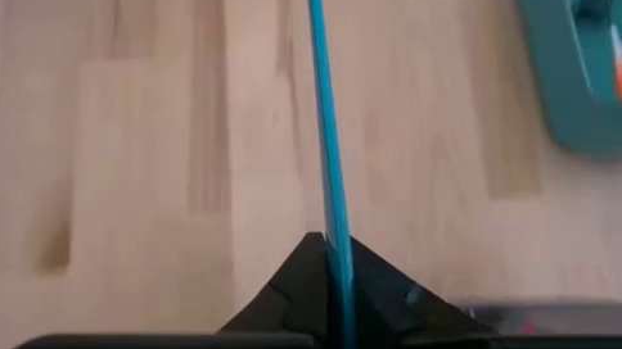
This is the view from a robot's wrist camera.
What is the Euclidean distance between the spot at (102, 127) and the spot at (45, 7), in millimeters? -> 91 mm
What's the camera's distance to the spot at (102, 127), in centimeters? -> 25.4 cm
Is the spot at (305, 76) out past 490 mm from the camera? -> No
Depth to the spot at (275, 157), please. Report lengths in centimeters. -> 27.9 cm
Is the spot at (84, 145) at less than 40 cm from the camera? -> Yes
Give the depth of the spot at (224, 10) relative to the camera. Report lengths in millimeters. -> 294 mm
